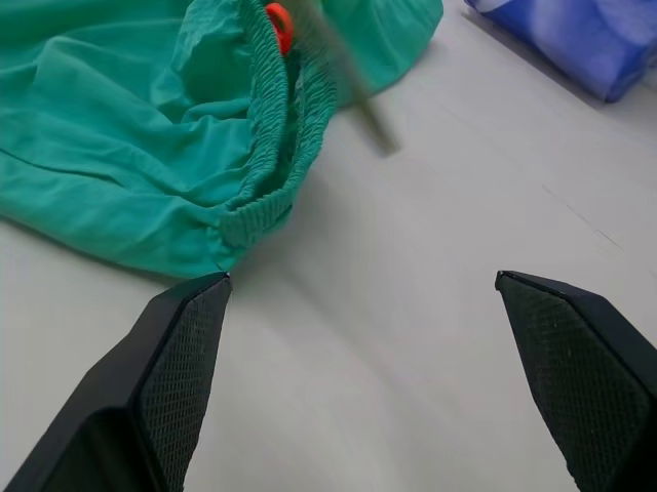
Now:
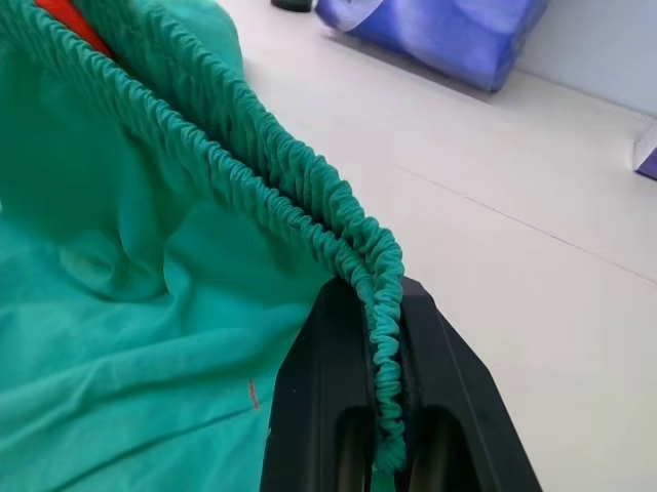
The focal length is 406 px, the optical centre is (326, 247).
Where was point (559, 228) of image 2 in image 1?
[616, 230]
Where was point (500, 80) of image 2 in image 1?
[618, 92]
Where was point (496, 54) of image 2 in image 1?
[621, 64]
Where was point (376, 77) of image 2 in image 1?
[495, 61]
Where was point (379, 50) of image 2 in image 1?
[508, 38]
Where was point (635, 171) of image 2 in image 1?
out of view
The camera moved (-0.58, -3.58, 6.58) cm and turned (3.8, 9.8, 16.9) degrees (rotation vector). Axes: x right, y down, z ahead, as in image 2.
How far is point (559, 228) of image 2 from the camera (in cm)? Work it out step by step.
Same point in image 1: (616, 230)
Lens distortion: small
Corrected for the turn = (616, 230) rotated by (-3.8, -9.8, -16.9) degrees = (510, 191)
Shift in x = 510 - 559 = -49 px
Pixels from centre = 510 - 326 = 184 px
Depth = (focal length · move right - pixels from centre · move ahead) / shift = (406 · (-0.58) - 184 · 6.58) / (-49) = (-235.48 - 1210.72) / (-49) = -1446.2 / (-49) = 29.5 cm
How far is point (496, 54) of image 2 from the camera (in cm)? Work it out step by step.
Same point in image 1: (621, 64)
Lens distortion: small
Corrected for the turn = (621, 64) rotated by (-3.8, -9.8, -16.9) degrees = (468, 51)
Shift in x = 468 - 496 = -28 px
Pixels from centre = 468 - 326 = 142 px
Depth = (focal length · move right - pixels from centre · move ahead) / shift = (406 · (-0.58) - 142 · 6.58) / (-28) = (-235.48 - 934.36) / (-28) = -1169.84 / (-28) = 41.8 cm
